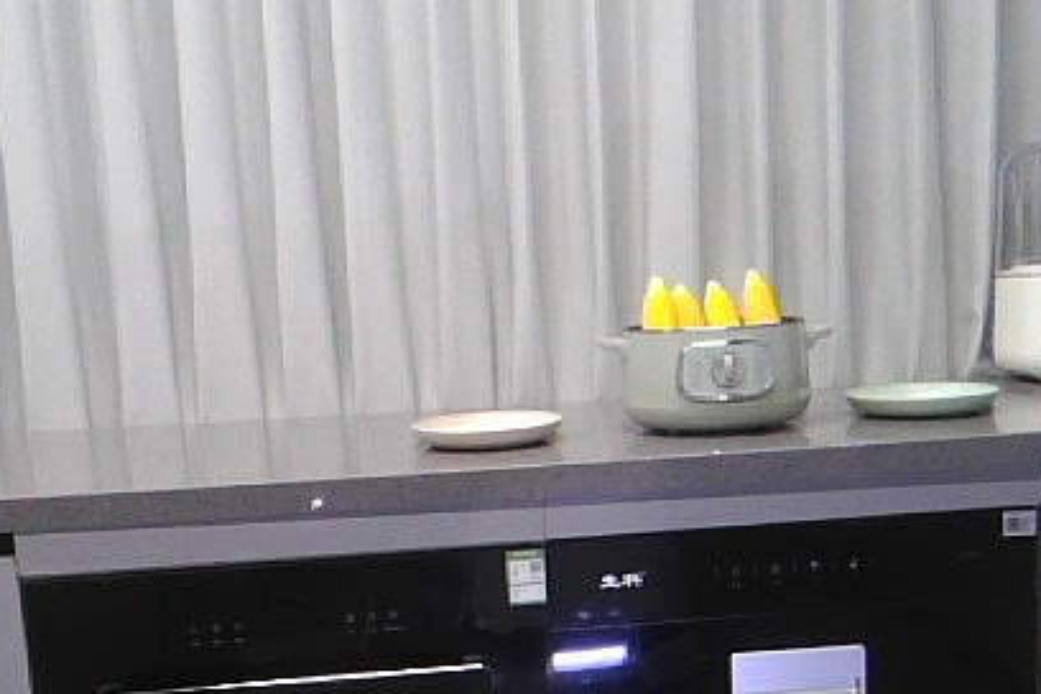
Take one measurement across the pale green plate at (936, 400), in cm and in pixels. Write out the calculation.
True size ≈ 17.9 cm
Opposite edges: (848, 400), (993, 400)
Size in pixels = 993 - 848 = 145 px
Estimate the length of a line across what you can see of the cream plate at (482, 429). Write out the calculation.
True size ≈ 18.3 cm
Opposite edges: (412, 429), (557, 429)
Size in pixels = 557 - 412 = 145 px
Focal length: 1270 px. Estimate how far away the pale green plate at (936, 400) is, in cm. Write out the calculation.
Distance from the camera = focal length · true size / size in pixels = 1270 · 17.9 / 145 = 156.8 cm
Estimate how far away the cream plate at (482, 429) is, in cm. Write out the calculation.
Distance from the camera = focal length · true size / size in pixels = 1270 · 18.3 / 145 = 160.3 cm
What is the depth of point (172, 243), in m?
2.01
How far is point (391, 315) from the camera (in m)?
2.02
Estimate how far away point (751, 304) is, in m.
1.68
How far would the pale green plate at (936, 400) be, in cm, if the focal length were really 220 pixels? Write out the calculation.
Distance from the camera = focal length · true size / size in pixels = 220 · 17.9 / 145 = 27.2 cm
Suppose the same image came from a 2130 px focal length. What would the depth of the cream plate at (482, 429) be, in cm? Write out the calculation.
Distance from the camera = focal length · true size / size in pixels = 2130 · 18.3 / 145 = 268.8 cm
